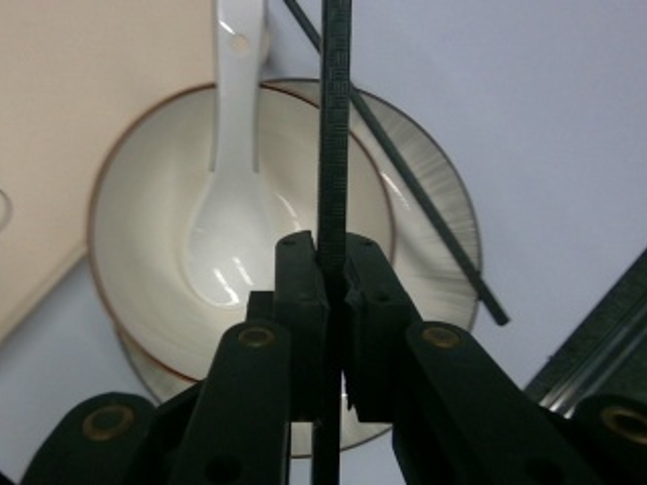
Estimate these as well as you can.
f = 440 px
Input: What's the front-to-back distance from the bowl at column 152, row 251 to the plate at column 439, row 182, relative to the camera, in mm? Roughly is fine.
Output: It's 40 millimetres farther away.
Input: Along the viewing direction, how far away is the white spoon at column 227, row 203, in mm? Roughly is fine.
Output: Depth: 187 millimetres.
Input: what depth is point column 623, row 257 at
Answer in mm. Roughly is fine.
Output: Approximately 282 millimetres.
Input: Compute the depth of point column 565, row 197 in camera coordinates. Answer in mm. Roughly is fine.
Output: Around 272 millimetres.
Input: Point column 520, row 370 or point column 221, row 267, farther from camera?
Output: I'd go with point column 520, row 370.
Input: What's the range from the camera to point column 425, row 419, in mm? Roughly is fine.
Output: Looks like 65 millimetres.
Input: How far does point column 275, row 106 lie from the point of view of this shot, in mm? Roughly is fine.
Output: Maybe 167 millimetres.
